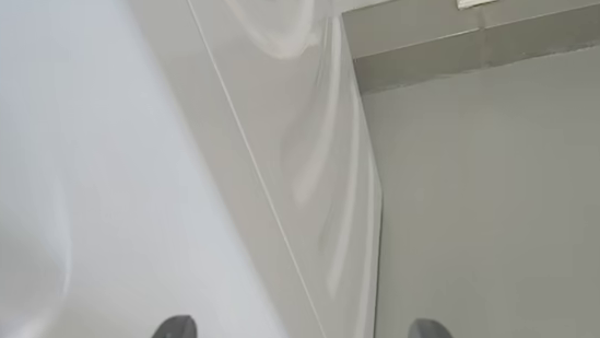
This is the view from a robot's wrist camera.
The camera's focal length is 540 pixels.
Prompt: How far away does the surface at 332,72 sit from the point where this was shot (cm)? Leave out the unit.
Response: 52.3

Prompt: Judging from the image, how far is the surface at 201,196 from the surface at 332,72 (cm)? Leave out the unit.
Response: 29.9

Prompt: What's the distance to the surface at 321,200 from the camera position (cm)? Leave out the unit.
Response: 42.3

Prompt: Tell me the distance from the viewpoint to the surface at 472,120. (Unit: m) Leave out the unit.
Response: 0.843

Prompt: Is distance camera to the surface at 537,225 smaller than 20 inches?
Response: no

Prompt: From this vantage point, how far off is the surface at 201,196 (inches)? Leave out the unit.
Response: 9.9

